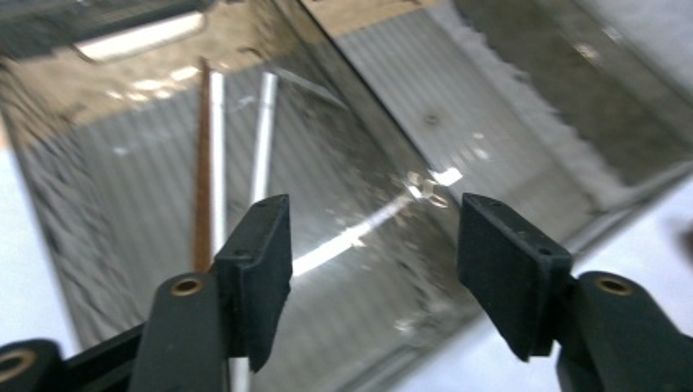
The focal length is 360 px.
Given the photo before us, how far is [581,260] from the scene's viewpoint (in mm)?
256

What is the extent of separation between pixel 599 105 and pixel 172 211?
1.038 feet

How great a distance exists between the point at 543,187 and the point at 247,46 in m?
0.26

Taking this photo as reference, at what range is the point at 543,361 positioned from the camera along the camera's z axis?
225mm

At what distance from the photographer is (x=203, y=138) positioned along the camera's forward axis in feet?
0.82

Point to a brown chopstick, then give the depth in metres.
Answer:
(201, 178), 0.238 metres

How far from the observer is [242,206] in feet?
0.78

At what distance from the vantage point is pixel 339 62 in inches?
8.10

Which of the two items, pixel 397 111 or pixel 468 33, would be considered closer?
pixel 397 111

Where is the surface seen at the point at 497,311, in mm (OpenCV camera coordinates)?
(36, 28, 85)

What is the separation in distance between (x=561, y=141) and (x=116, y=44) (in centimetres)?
34.4

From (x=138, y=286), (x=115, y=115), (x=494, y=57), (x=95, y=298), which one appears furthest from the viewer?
(x=494, y=57)

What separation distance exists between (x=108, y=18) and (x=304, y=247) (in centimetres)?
19.4

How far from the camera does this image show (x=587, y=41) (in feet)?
0.84

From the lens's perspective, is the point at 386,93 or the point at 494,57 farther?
the point at 494,57

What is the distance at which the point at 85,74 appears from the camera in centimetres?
24.3

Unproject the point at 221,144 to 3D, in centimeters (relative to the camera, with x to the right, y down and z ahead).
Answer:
(-8.9, -3.7, 25.2)

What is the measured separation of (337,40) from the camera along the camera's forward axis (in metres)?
0.31
